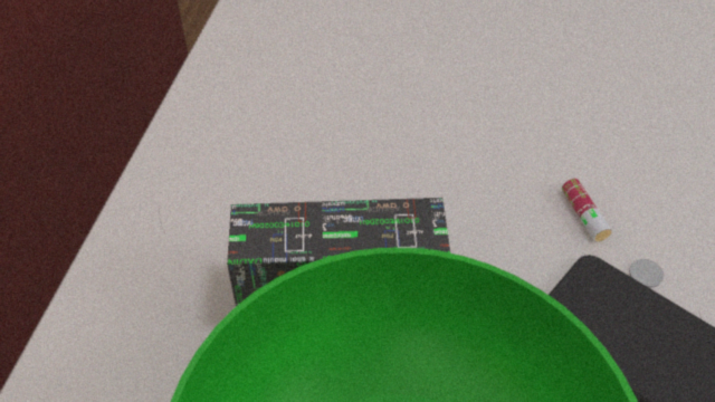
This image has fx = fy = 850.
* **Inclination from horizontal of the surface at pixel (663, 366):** 0°
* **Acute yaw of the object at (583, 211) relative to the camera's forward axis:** 18°
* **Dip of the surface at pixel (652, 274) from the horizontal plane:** 0°
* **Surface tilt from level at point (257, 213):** 0°
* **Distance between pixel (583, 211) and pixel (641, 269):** 0.057 m
